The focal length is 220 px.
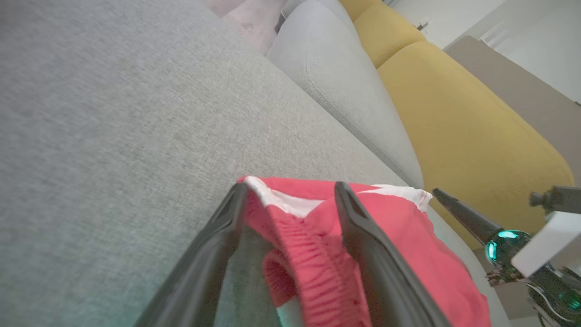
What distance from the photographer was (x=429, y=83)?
100.9 cm

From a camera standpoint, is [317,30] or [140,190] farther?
[317,30]

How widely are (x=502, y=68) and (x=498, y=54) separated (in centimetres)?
13.0

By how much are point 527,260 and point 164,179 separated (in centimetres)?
31.4

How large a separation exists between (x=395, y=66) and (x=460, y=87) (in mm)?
516

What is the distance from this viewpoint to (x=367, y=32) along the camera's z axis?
183.3 centimetres

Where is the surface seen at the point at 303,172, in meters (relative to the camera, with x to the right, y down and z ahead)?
(0.011, -0.001, 0.184)

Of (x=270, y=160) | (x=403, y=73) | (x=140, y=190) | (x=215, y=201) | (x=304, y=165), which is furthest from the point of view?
(x=403, y=73)

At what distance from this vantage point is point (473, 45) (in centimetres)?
132.2

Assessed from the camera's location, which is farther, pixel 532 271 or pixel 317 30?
pixel 317 30

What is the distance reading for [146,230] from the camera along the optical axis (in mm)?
91

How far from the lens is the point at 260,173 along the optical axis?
0.150m

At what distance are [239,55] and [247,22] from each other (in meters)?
1.279

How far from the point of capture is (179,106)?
134mm

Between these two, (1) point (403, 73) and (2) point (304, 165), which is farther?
(1) point (403, 73)

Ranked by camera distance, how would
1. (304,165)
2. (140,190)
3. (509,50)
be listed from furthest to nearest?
(509,50)
(304,165)
(140,190)

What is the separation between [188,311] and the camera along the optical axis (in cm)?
5.4

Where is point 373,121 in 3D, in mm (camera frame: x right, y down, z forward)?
(215, -135, 573)

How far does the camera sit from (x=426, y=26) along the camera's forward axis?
1.815m

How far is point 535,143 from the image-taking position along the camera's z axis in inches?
23.46

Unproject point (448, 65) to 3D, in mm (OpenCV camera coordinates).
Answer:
(738, -504, 1009)

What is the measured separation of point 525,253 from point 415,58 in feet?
4.277

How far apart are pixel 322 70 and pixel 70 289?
55.5cm
